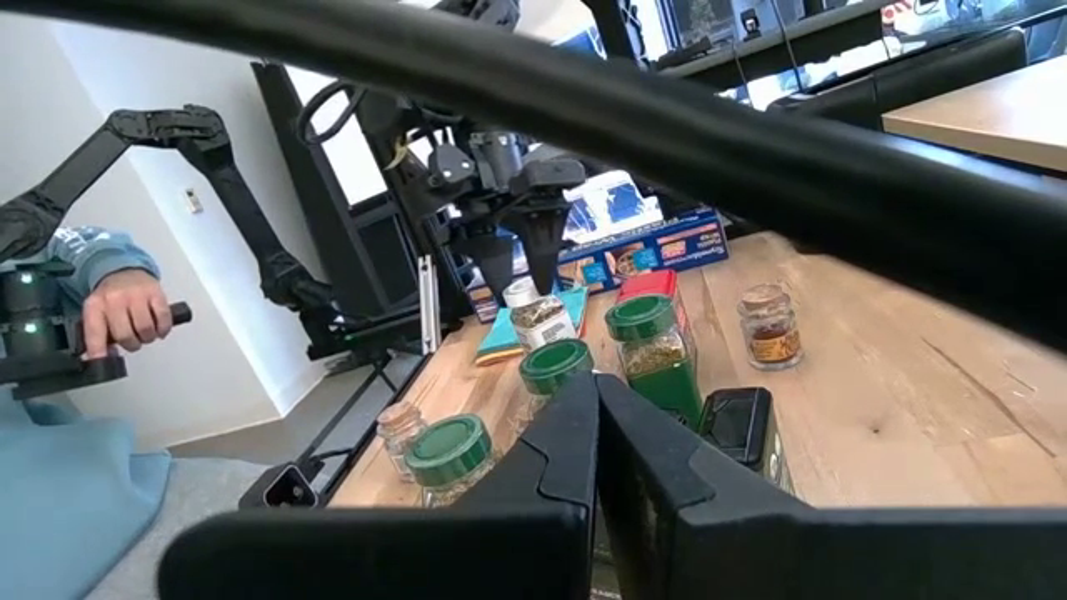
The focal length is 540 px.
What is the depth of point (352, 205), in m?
2.780
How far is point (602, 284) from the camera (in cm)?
70.8
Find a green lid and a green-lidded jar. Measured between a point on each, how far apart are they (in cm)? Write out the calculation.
Green lid: pixel (450, 450), depth: about 27.6 cm
Green-lidded jar: pixel (642, 317), depth: about 33.5 cm
Offset in the image plane: about 12.7 cm
Depth offset = 33.5 - 27.6 = 5.9 cm
Straight-line distance = sqrt(offset in the image plane^2 + depth offset^2) = sqrt(12.7^2 + 5.9^2) = 14.0 cm
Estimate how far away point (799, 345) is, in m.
0.423
